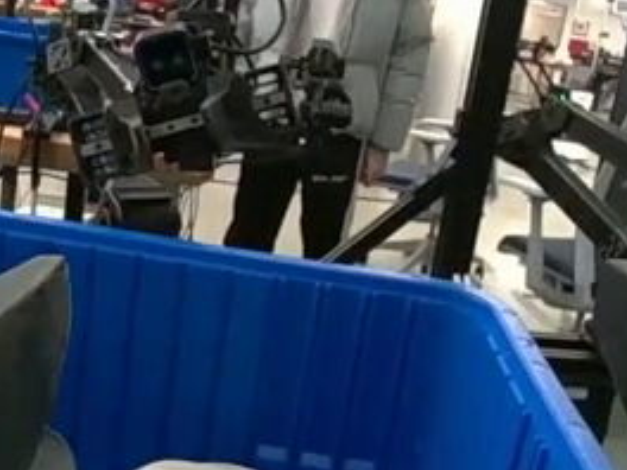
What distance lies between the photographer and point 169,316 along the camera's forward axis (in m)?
0.547

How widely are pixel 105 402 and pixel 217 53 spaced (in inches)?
11.33

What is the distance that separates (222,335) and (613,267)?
457 millimetres

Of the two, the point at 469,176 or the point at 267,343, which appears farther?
the point at 469,176

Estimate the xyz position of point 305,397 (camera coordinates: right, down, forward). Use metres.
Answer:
(-0.007, 0.113, 0.552)

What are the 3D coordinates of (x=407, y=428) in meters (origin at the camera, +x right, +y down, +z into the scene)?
(0.062, 0.129, 0.534)

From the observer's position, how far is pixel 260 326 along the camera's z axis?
1.783ft

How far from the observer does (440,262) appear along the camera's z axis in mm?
872

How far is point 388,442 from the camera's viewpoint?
543mm

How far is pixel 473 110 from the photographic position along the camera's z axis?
828mm

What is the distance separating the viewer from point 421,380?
0.525 m

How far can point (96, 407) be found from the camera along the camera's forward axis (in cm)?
56.6

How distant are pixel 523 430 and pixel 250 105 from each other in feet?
1.159

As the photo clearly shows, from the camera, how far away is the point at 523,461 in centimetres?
37.5

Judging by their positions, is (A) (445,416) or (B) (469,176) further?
(B) (469,176)

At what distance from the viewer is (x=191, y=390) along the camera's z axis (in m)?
0.558

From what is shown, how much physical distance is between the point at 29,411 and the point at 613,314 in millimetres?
76

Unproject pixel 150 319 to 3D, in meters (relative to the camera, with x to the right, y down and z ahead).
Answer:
(-0.116, 0.059, 0.549)

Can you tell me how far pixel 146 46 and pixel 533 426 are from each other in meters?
0.408

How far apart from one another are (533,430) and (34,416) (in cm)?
31.6
